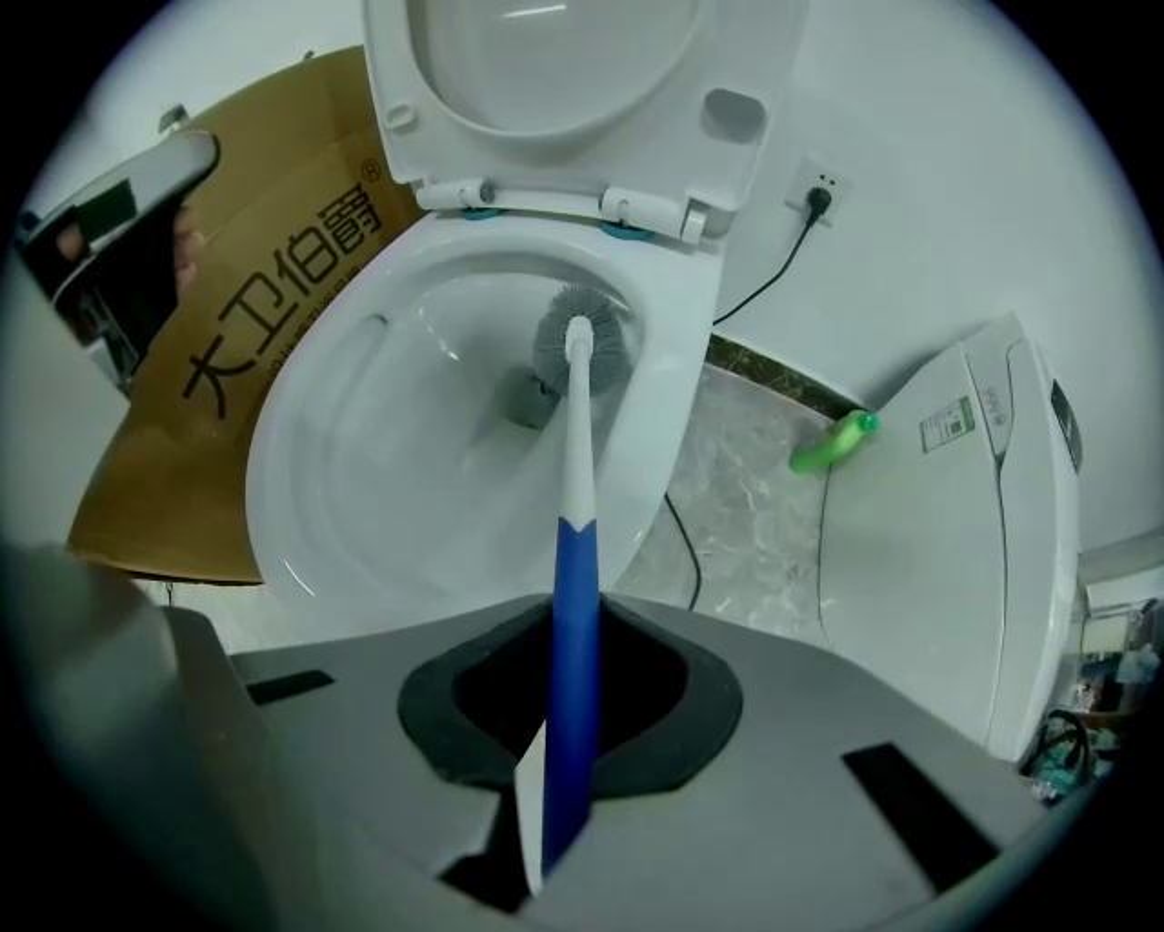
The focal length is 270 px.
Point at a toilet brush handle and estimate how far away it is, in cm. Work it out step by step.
Position in the image: (573, 547)
Edges: (554, 595), (600, 597)
Span in the image = sqrt((600 - 554)^2 + (597 - 595)^2) = 46 px
Actual span: about 1.7 cm
Distance from the camera = focal length * actual span / span in the image = 270 * 1.7 / 46 = 10.0 cm
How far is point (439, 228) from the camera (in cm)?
23.0
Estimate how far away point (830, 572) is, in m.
0.46
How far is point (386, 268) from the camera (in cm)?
21.3
